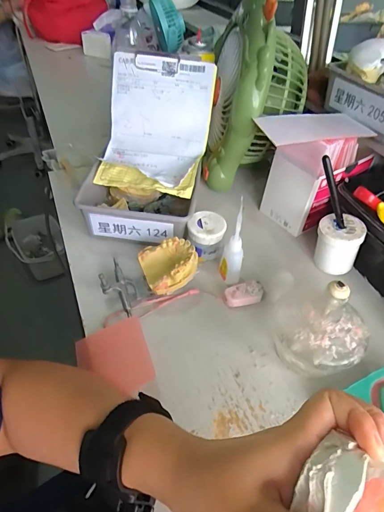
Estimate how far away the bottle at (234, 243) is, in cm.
40.4
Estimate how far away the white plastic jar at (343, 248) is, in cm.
45.5
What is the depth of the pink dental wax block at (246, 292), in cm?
41.6
